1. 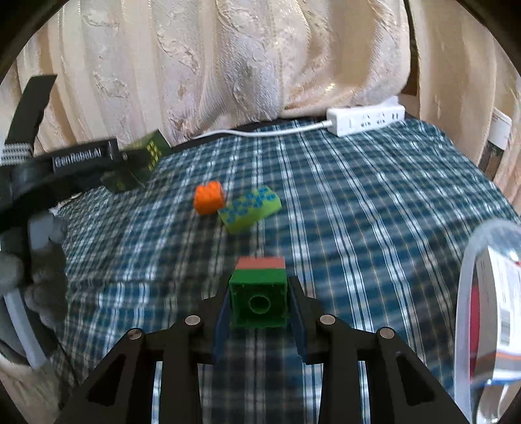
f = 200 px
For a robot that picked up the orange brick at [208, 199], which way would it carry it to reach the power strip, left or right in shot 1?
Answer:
right
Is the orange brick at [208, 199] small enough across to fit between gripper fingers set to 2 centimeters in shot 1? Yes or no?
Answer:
no
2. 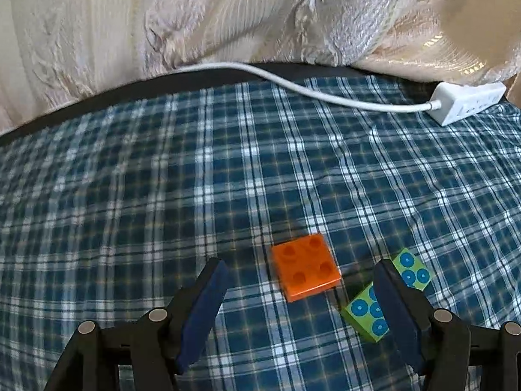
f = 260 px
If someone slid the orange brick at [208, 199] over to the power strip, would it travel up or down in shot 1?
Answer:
up
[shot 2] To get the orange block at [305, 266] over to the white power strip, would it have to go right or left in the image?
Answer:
right
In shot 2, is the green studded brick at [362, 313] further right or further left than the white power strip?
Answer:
left
